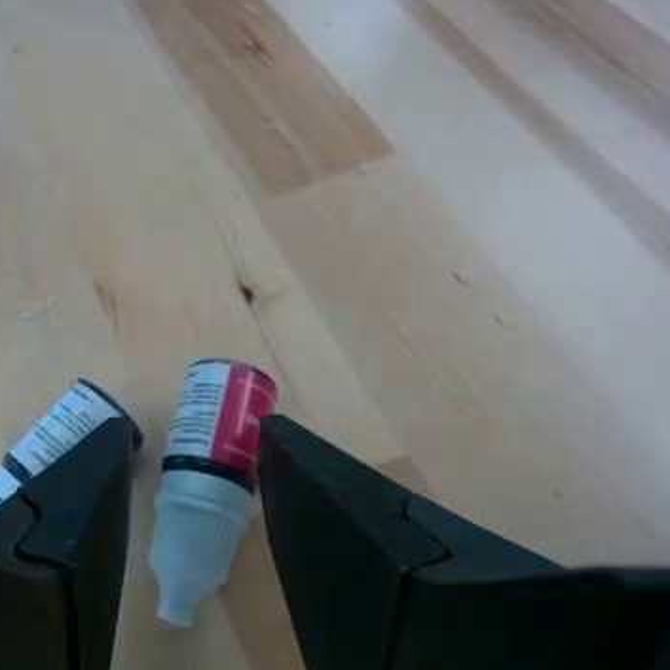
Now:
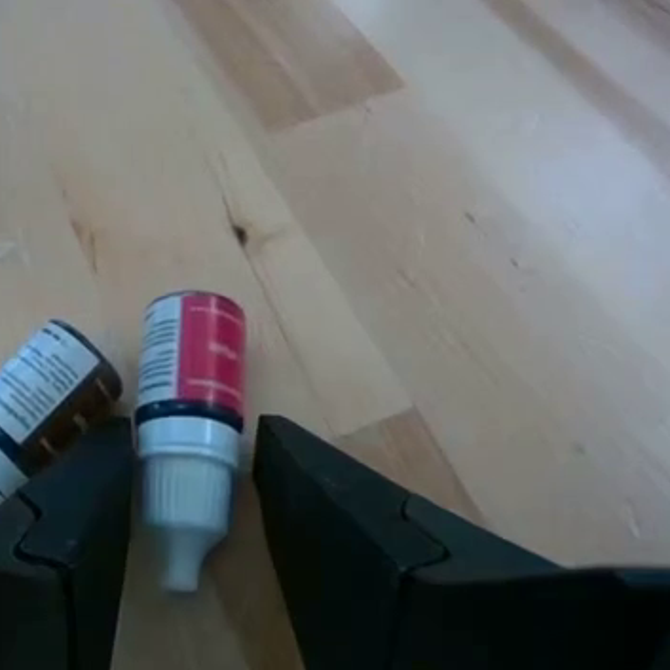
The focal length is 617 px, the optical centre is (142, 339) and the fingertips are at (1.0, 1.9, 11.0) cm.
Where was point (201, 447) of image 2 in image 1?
[220, 506]
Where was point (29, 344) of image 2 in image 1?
[60, 402]
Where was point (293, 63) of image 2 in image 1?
[291, 129]
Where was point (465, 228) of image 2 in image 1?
[453, 288]
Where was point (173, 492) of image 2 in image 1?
[193, 542]
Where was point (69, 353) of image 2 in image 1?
[95, 411]
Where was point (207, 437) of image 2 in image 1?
[226, 497]
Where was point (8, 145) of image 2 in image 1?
[35, 211]
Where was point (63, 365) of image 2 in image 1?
[89, 421]
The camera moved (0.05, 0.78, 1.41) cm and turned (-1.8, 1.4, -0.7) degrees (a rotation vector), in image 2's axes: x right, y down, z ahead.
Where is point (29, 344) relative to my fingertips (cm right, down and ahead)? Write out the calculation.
Match in image 1: (60, 402)
Lens distortion: small
With the camera's turn undone = (60, 402) rotated by (1.8, -1.4, 0.7) degrees = (44, 382)
Shift in y = 382 - 344 = 38 px
Pixels from centre = 382 - 339 = 43 px
Depth = (focal length × move down - pixels from centre × move ahead) / shift = (617 × 0.78 - 43 × 1.41) / 38 = (481.26 - 60.63) / 38 = 420.63 / 38 = 11.1 cm
Right of the camera = (x - centre x) × depth / focal length = (29 - 142) × 11.1 / 617 = -2.0 cm
Down from the camera = (y - centre y) × depth / focal length = (344 - 339) × 11.1 / 617 = 0.1 cm
From the fingertips = (right, down, depth) - fingertips = (-2.0, 0.1, 11.1) - (1.0, 1.9, 11.0) = (-3.0, -1.8, 0.1) cm
Would closing now pinch that exact spot? maybe
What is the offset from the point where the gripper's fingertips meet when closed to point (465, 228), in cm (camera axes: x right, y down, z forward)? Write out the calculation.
Match in image 1: (453, 288)
Lens distortion: small
With the camera's turn undone = (453, 288) rotated by (1.8, -1.4, 0.7) degrees = (436, 273)
Shift in y = 273 - 228 = 45 px
Pixels from centre = 273 - 339 = -66 px
Depth = (focal length × move down - pixels from centre × move ahead) / shift = (617 × 0.78 - (-66) × 1.41) / 45 = (481.26 - (-93.06)) / 45 = 574.32 / 45 = 12.8 cm
Right of the camera = (x - centre x) × depth / focal length = (465 - 142) × 12.8 / 617 = 6.7 cm
Down from the camera = (y - centre y) × depth / focal length = (228 - 339) × 12.8 / 617 = -2.3 cm
From the fingertips = (right, down, depth) - fingertips = (6.7, -2.3, 12.8) - (1.0, 1.9, 11.0) = (5.7, -4.2, 1.8) cm
Would closing now pinch that exact spot? no
